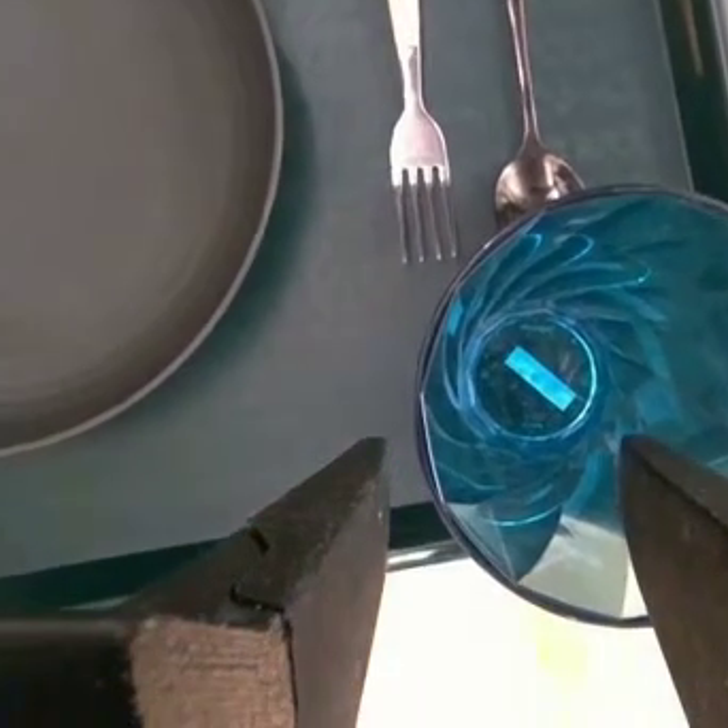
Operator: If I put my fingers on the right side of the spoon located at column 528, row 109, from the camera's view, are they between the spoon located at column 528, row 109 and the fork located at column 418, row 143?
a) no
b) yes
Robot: a
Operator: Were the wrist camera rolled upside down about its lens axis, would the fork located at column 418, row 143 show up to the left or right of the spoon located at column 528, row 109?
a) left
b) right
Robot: b
